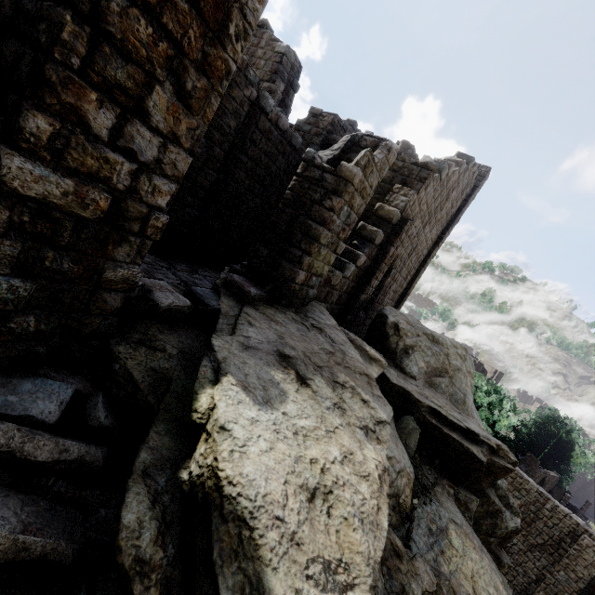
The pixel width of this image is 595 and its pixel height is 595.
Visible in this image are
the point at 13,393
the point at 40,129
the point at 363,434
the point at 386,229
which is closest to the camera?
the point at 40,129

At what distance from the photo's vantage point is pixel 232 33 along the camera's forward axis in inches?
109

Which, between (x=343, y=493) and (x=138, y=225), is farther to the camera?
(x=138, y=225)

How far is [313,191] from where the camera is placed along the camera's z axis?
626cm

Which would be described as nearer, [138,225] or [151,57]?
[151,57]

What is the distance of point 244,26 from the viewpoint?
2.83m

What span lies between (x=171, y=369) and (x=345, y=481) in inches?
90.3

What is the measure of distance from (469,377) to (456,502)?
6576mm

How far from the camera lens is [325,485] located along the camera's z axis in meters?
2.73

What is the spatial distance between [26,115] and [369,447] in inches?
179

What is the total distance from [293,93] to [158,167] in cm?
1625

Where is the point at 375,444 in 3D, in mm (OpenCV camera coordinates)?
(1032, 1958, 3953)

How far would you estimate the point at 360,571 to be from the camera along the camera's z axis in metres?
2.27

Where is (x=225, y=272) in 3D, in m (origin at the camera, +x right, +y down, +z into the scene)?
(-1.72, -0.59, 7.10)

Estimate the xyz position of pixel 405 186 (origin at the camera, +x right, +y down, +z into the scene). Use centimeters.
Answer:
(400, -410, 1098)

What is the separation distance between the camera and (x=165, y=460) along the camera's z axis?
2555 millimetres

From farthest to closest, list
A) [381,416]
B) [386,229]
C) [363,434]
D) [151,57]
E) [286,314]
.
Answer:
1. [386,229]
2. [286,314]
3. [381,416]
4. [363,434]
5. [151,57]

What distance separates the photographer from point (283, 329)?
5375 millimetres

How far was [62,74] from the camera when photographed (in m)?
2.07

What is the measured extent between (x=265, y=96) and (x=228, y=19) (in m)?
7.98

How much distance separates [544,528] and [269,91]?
31.0 meters

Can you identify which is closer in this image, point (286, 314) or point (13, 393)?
point (13, 393)

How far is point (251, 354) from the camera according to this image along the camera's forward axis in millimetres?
4098
